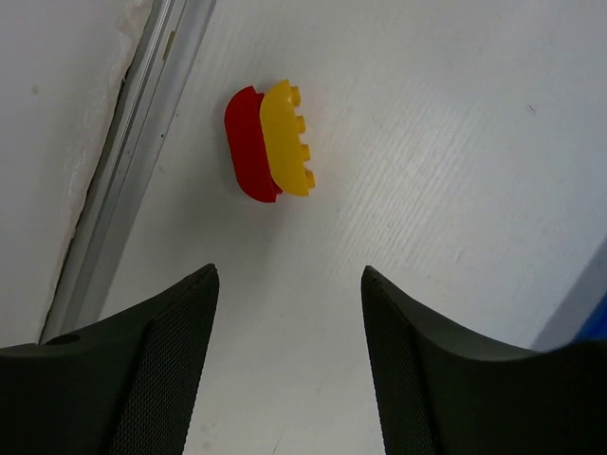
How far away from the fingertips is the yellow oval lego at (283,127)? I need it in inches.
That's about 3.5 in.
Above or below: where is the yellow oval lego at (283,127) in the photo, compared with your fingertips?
In the photo, the yellow oval lego at (283,127) is above the fingertips.
